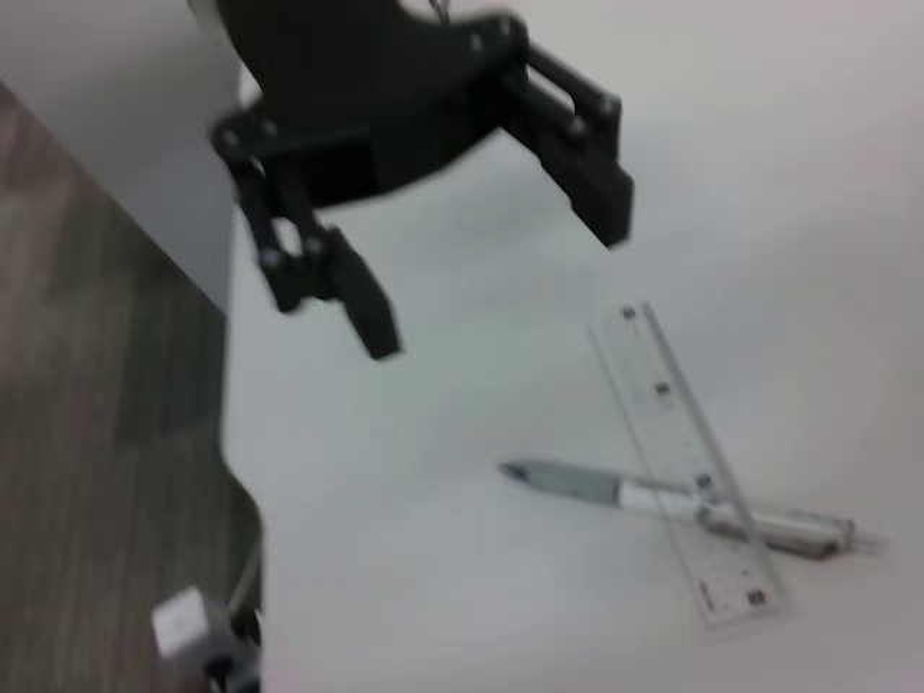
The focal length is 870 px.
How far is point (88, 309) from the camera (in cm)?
179.0
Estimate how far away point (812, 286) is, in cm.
37.6
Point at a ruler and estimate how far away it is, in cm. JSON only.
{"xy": [737, 583], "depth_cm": 30.7}
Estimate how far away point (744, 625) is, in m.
0.302
